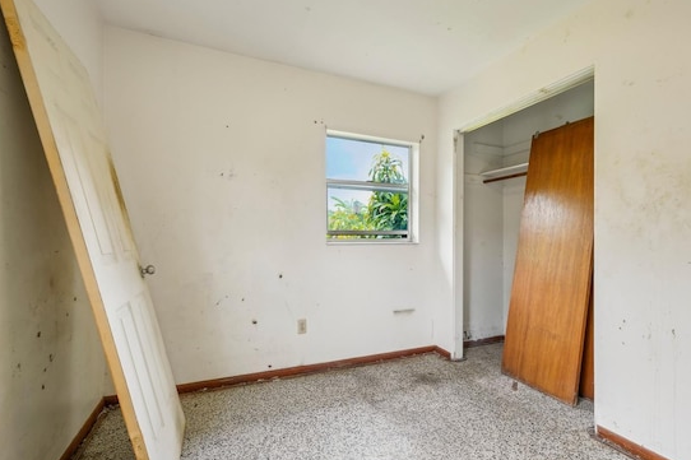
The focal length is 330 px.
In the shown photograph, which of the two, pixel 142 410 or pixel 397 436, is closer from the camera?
pixel 142 410

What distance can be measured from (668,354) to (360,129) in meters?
2.42

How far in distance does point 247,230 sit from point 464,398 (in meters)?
1.93

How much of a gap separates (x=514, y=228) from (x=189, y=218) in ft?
9.95

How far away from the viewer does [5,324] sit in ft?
3.89

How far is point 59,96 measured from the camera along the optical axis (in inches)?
55.3

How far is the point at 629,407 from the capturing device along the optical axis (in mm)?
1550

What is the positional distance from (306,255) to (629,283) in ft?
6.71

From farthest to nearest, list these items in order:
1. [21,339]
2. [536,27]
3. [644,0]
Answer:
[536,27], [644,0], [21,339]

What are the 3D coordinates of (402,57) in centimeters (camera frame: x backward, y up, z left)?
(-243, 128, -43)

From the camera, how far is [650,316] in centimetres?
148

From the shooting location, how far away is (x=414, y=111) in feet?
9.84

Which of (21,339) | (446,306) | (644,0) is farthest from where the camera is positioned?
(446,306)

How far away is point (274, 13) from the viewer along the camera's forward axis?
6.55ft

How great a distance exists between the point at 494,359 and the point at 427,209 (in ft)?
4.86

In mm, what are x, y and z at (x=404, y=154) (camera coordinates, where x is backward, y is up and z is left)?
(-3091, 715, -578)

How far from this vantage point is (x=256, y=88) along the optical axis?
8.22 ft

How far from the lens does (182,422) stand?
6.14 ft

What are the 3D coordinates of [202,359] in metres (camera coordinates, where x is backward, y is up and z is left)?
(-2.35, -0.92, 1.00)

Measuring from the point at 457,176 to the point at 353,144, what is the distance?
0.95 meters

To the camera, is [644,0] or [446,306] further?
[446,306]

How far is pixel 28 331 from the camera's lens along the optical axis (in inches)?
51.9

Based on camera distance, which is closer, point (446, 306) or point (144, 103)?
point (144, 103)
